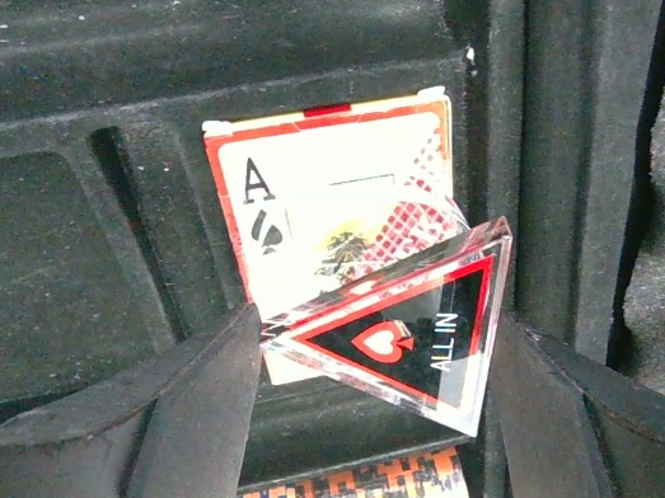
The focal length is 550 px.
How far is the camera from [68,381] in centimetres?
20.4

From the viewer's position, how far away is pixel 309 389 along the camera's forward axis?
19.8 centimetres

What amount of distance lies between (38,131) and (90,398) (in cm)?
8.3

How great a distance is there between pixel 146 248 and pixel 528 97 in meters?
0.12

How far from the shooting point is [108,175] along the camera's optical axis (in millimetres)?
156

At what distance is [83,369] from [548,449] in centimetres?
16.6

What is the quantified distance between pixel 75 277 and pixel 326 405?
105 mm

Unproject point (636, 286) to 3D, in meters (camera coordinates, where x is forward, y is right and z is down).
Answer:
(0.152, 0.088, 0.011)

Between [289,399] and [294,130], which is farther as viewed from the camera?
[289,399]

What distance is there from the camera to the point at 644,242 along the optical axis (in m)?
0.14

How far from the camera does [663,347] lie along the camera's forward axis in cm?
15.4

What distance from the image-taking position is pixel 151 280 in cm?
17.7

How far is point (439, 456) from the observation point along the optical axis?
222 millimetres

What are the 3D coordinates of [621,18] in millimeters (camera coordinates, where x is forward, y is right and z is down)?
(104, 57, -46)

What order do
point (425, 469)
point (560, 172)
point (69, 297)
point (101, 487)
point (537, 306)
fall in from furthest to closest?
1. point (425, 469)
2. point (69, 297)
3. point (537, 306)
4. point (560, 172)
5. point (101, 487)

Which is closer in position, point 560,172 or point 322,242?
point 560,172

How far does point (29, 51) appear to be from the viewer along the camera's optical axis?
0.480ft

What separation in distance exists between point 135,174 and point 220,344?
0.246ft

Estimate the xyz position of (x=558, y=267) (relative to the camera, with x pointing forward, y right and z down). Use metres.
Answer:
(0.142, 0.060, 0.005)

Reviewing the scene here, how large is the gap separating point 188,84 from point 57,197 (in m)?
0.06

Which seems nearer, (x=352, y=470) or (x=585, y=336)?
(x=585, y=336)

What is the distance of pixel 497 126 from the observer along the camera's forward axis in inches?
5.42

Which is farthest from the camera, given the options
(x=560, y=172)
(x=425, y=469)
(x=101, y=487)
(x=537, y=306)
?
(x=425, y=469)
